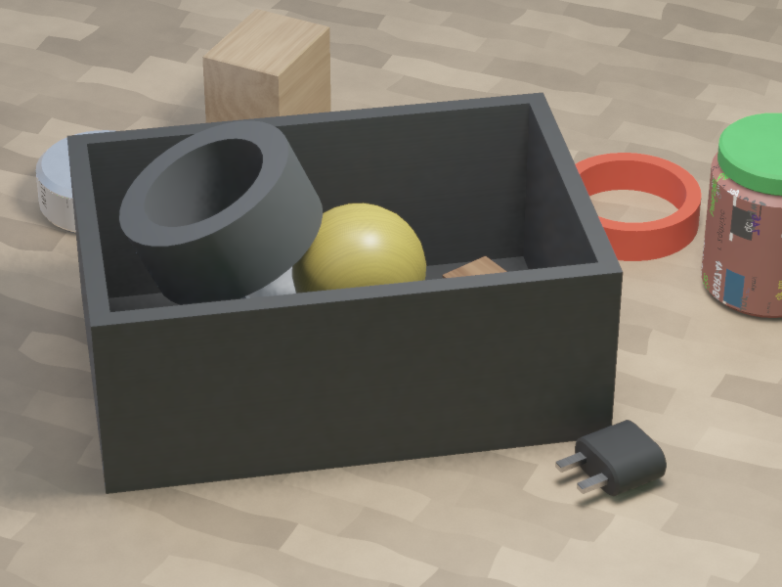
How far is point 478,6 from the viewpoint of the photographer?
1.840 meters

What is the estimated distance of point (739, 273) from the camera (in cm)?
149.1

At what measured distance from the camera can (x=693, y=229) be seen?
1574 millimetres

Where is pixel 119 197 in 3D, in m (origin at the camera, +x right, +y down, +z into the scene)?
(-0.169, -0.060, 1.478)

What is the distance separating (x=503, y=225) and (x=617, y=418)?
0.177m

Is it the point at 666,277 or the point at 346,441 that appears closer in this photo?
the point at 346,441

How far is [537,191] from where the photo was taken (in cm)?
149.5

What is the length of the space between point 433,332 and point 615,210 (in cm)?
30.5

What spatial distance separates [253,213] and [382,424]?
0.485 ft

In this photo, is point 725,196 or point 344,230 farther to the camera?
point 725,196

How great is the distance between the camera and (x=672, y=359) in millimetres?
1474

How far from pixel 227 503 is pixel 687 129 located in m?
0.509

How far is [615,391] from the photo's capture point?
1448mm

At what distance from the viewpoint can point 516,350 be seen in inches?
53.60

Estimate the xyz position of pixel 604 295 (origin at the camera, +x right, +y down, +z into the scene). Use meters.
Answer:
(0.121, 0.001, 1.350)

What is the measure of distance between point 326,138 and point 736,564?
0.375 m

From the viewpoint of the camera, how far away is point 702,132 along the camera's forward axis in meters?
1.690

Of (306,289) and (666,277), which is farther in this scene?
(666,277)

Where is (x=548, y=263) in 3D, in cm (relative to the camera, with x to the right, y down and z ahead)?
(9.9, -1.9, 148.3)

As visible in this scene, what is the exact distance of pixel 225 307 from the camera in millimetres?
1314

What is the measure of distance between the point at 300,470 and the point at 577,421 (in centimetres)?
16.6
